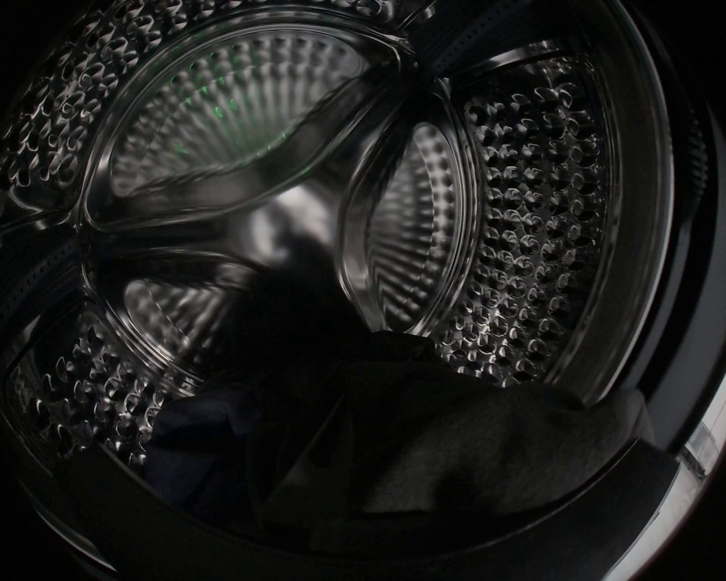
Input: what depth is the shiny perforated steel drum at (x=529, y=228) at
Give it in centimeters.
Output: approximately 18.7cm
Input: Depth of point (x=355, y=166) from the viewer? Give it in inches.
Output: approximately 6.2in
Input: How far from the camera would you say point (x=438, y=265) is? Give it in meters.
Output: approximately 0.287m
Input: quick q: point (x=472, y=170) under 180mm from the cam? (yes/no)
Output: no
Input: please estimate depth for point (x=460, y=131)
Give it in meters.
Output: approximately 0.200m
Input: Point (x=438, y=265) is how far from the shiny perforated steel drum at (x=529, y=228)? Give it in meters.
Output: approximately 0.139m
